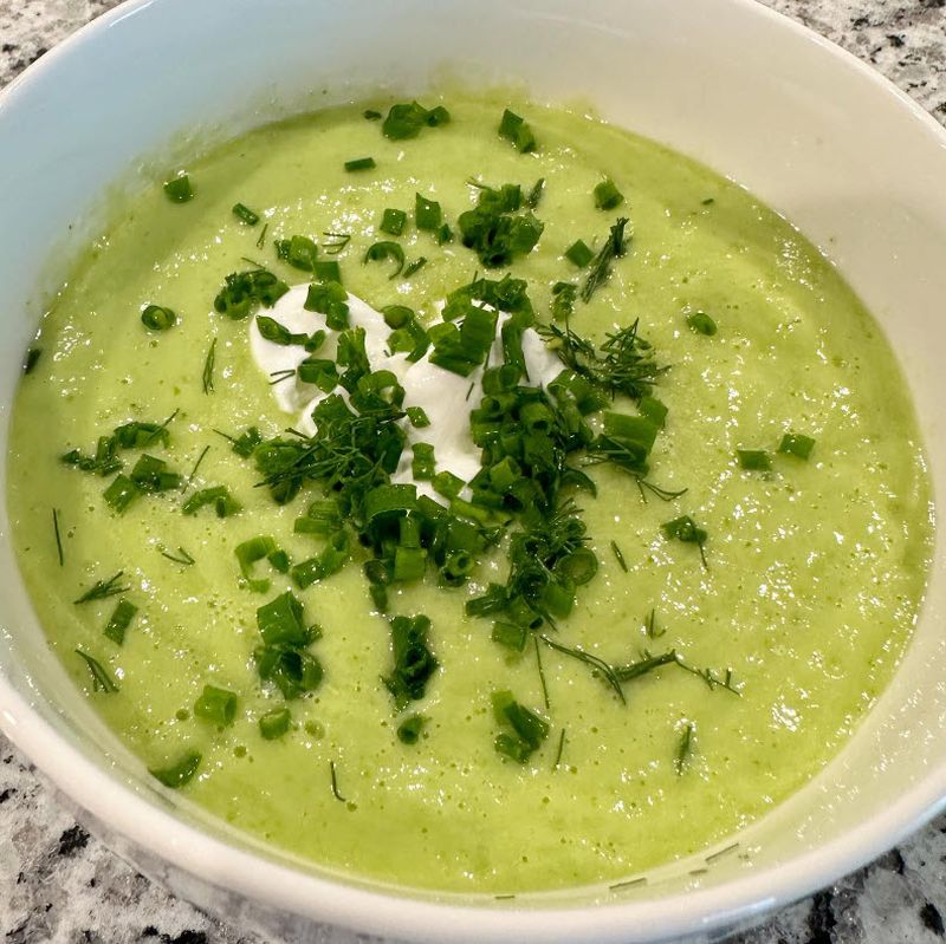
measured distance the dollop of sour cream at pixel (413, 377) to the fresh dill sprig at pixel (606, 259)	4.4 cm
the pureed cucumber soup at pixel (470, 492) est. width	13.1 cm
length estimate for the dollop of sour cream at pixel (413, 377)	4.4 cm
